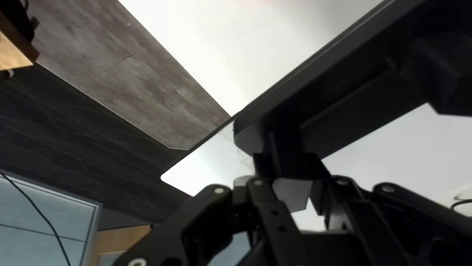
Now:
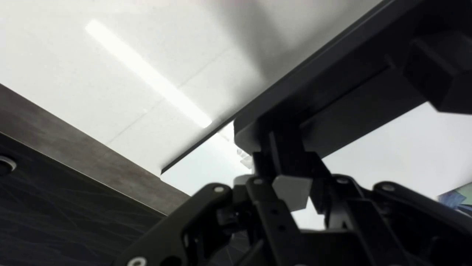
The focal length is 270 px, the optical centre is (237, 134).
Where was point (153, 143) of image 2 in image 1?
[208, 66]
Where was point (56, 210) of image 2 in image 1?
[50, 121]
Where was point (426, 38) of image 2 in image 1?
moved
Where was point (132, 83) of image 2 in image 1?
[208, 31]
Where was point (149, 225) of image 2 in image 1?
[137, 145]
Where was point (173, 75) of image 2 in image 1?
[231, 30]
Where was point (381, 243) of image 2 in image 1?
on the gripper
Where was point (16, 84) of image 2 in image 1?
[147, 23]
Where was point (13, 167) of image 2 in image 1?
[11, 74]
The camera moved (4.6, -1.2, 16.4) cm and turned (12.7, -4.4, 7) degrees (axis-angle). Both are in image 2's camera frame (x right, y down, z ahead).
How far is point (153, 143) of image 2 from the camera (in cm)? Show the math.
In image 1: (208, 66)
Lens distortion: small
Corrected for the turn = (208, 66) rotated by (-12.7, 4.4, -7) degrees = (225, 130)
Disparity in x = 225 - 153 = 72 px
Pixels from centre = 225 - 237 = -12 px
Depth = (focal length * move right - pixels from centre * move ahead) / disparity = (270 * 4.6 - (-12) * 16.4) / 72 = (1242 - (-196.8)) / 72 = 1438.8 / 72 = 20.0 cm
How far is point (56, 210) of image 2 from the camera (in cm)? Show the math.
In image 1: (50, 121)
Lens distortion: small
Corrected for the turn = (50, 121) rotated by (-12.7, 4.4, -7) degrees = (79, 202)
Disparity in x = 79 - 56 = 23 px
Pixels from centre = 79 - 237 = -158 px
Depth = (focal length * move right - pixels from centre * move ahead) / disparity = (270 * 4.6 - (-158) * 16.4) / 23 = (1242 - (-2591.2)) / 23 = 3833.2 / 23 = 166.7 cm
